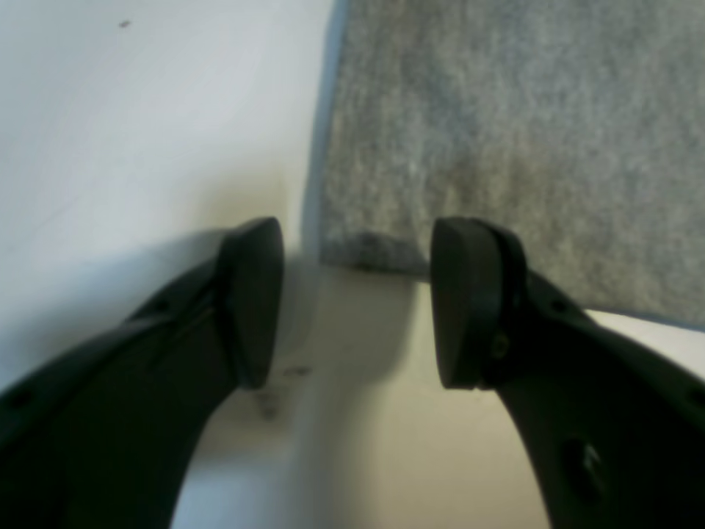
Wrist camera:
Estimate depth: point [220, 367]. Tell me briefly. 85 mm from the camera.
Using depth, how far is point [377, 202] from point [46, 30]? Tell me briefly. approx 112 mm
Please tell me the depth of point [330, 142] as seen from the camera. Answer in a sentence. The depth is 128 mm.
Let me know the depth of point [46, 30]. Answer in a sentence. The depth is 122 mm.
